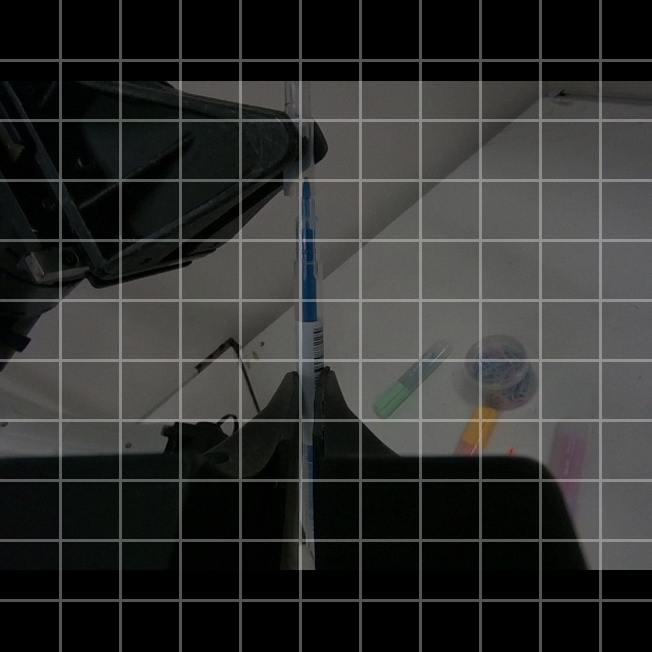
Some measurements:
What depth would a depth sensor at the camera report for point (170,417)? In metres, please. roughly 0.725 m
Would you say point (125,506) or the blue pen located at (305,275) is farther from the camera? the blue pen located at (305,275)
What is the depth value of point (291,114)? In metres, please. roughly 0.122 m
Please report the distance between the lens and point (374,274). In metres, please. roughly 0.652 m
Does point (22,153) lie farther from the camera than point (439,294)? no
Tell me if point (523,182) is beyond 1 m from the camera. no
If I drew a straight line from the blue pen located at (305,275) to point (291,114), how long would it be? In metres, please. roughly 0.049 m
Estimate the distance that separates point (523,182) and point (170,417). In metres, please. roughly 0.700 m
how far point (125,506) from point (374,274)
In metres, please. roughly 0.634 m
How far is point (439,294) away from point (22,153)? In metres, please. roughly 0.487 m
